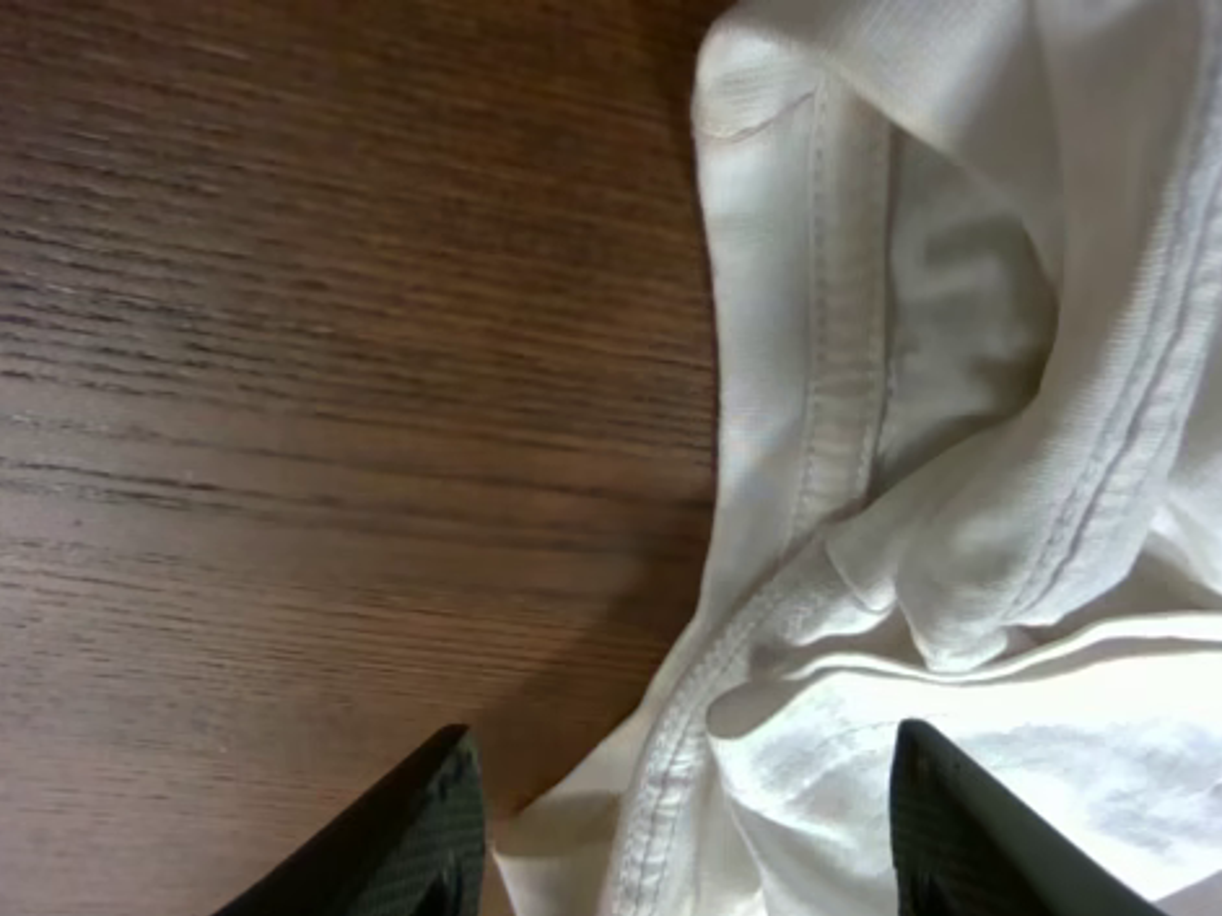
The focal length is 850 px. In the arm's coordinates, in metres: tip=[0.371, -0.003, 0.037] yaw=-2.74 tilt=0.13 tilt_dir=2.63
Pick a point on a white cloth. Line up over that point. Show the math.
White cloth: at (1114, 237)
Going straight down, the gripper lands at: (668, 528)
Gap right in the picture ~ 0.042 m
Gap up in the picture ~ 0.055 m
Picture right, in the arm's axes = (cos(yaw), sin(yaw)) = (cos(-2.74), sin(-2.74)) = (-0.920, -0.391)
Picture up, in the arm's axes = (-sin(yaw), cos(yaw)) = (0.391, -0.920)
Move = gap right * picture right + gap up * picture up = 0.042 * (-0.920, -0.391) + 0.055 * (0.391, -0.920) = (-0.017, -0.067) m
Target = tip + move = (0.371, -0.003) + (-0.017, -0.067) = (0.354, -0.070) m
Distance to move = sqrt((-0.017)**2 + (-0.067)**2) = 0.069 m
Already lined up (within 0.02 m)? 0.069 >= 0.02, so no
